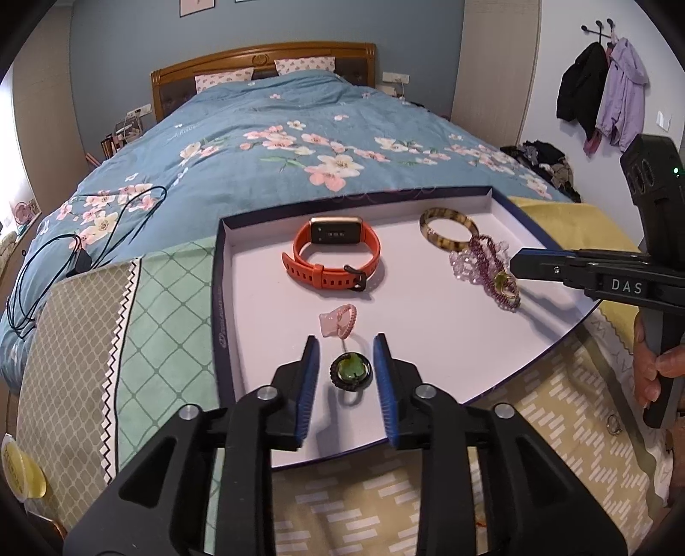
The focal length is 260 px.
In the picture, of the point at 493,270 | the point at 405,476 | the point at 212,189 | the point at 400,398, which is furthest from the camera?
the point at 212,189

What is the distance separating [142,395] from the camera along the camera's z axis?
117mm

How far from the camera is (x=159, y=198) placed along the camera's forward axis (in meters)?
0.49

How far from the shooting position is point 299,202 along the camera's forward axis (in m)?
0.21

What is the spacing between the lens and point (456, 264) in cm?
20.6

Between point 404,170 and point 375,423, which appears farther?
point 404,170

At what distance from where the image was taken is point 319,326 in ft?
0.54

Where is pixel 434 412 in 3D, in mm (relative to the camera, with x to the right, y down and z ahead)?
(26, 40, 67)

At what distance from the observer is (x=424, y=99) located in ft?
6.50

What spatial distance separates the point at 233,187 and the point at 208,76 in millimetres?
1750

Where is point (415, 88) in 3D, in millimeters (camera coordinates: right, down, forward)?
(629, -1697, 1892)

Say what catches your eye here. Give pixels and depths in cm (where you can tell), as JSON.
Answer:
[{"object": "flowered bed", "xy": [299, 141]}, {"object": "shallow white tray", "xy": [428, 342], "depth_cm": 15.9}, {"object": "green-stone ring", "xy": [350, 371]}, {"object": "orange watch", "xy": [331, 256], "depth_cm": 21.0}]

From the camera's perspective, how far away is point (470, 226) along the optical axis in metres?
0.24

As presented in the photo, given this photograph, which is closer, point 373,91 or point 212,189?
point 212,189

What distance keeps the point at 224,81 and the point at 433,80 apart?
5.915ft

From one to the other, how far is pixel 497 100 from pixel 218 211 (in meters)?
2.24

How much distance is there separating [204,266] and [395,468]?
200 millimetres

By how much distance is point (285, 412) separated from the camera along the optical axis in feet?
0.23
